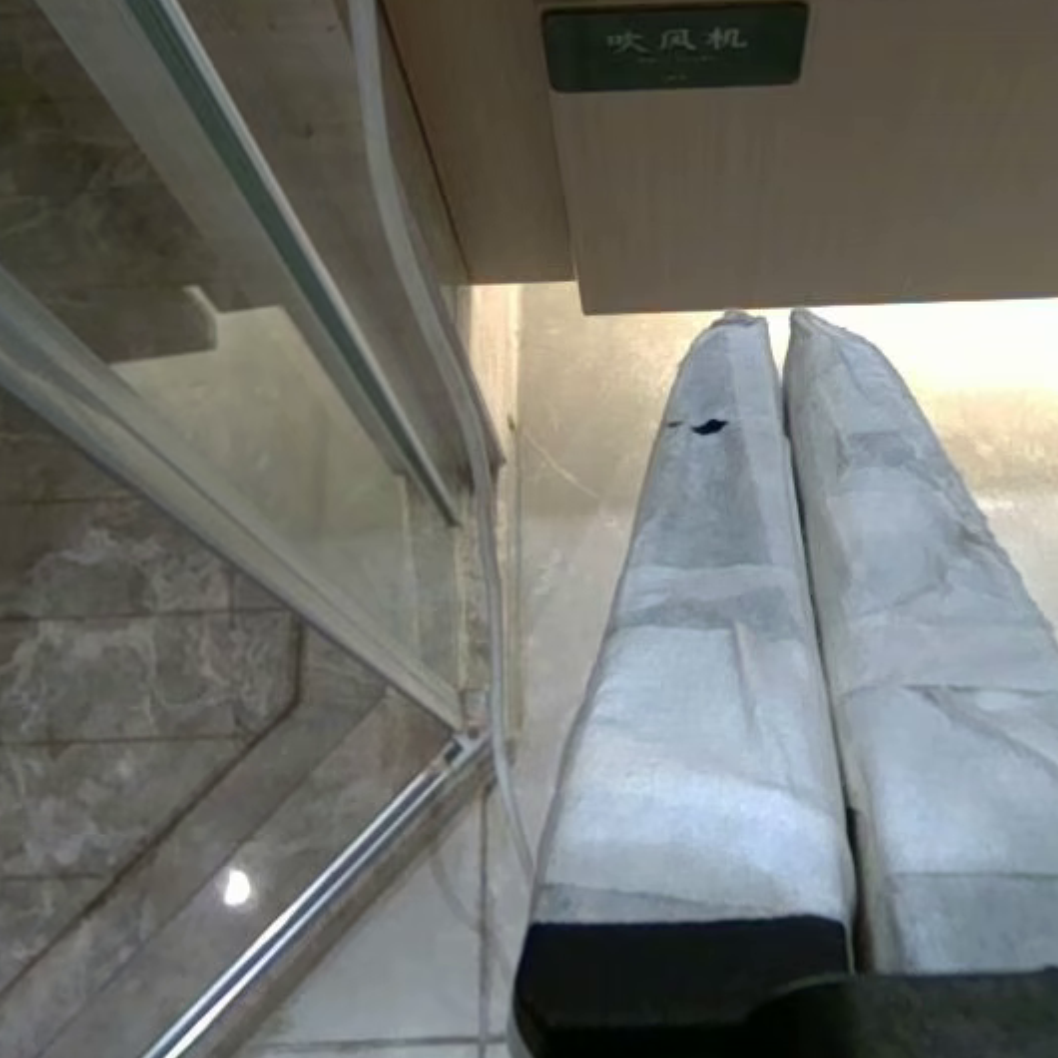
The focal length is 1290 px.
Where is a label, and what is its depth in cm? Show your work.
Position in the image: (677, 44)
Edges: (546, 51), (805, 42)
Size in pixels = √((805 − 546)² + (51 − 42)²) = 259 px
True size ≈ 9.5 cm
Distance = focal length × true size ÷ size in pixels = 1290 × 9.5 ÷ 259 = 47.3 cm
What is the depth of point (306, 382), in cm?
43.3
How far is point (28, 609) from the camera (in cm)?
74.5
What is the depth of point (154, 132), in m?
0.313
